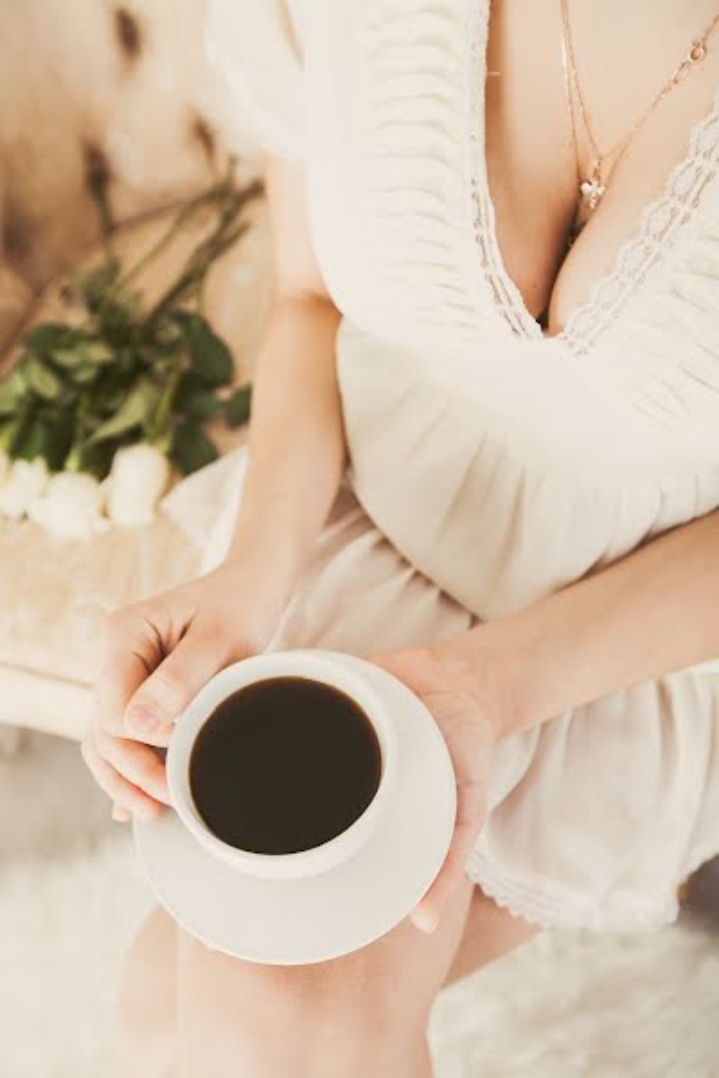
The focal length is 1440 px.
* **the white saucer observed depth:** 610 millimetres
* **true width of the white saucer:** 130 millimetres
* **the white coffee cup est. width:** 96 millimetres
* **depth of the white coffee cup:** 632 millimetres
